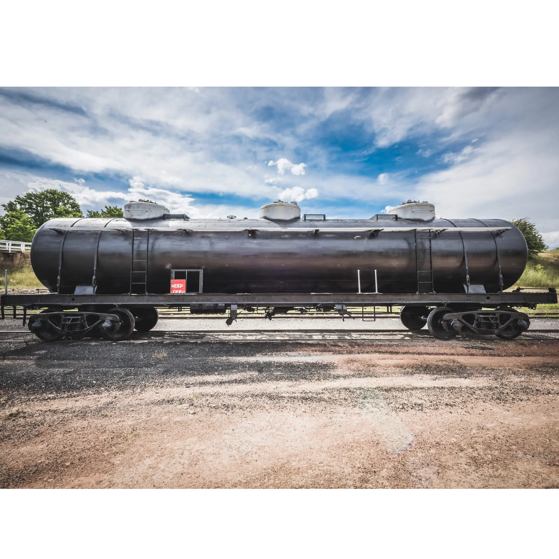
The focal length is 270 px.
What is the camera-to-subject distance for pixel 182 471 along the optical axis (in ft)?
8.97

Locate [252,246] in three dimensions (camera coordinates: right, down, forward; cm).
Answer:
(-83, -99, 841)

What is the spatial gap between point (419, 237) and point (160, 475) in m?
8.65

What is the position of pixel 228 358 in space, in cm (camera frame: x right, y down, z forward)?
(-123, 191, 655)

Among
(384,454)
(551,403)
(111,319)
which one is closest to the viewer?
(384,454)

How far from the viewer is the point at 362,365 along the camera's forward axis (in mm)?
5899

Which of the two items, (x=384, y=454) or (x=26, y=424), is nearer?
(x=384, y=454)

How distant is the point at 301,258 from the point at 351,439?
227 inches

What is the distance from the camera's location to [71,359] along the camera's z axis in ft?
21.0

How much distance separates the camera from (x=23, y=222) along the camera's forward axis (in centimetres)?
4524

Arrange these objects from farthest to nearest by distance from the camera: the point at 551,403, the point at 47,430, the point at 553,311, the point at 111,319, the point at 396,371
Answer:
1. the point at 553,311
2. the point at 111,319
3. the point at 396,371
4. the point at 551,403
5. the point at 47,430

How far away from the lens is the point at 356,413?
3.84 metres

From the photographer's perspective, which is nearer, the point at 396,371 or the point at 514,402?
the point at 514,402

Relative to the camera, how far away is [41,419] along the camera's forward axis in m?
3.79

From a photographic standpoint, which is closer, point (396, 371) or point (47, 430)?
point (47, 430)

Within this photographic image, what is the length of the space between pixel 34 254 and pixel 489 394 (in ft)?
39.2

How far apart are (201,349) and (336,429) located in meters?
4.77

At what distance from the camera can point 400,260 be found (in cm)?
842

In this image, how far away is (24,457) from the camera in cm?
299

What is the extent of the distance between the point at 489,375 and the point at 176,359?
6696mm

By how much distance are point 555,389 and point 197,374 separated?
21.5 feet

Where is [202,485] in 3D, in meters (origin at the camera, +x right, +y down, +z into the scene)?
(-0.75, 2.01, 2.60)

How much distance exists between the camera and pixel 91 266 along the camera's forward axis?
8.28 meters
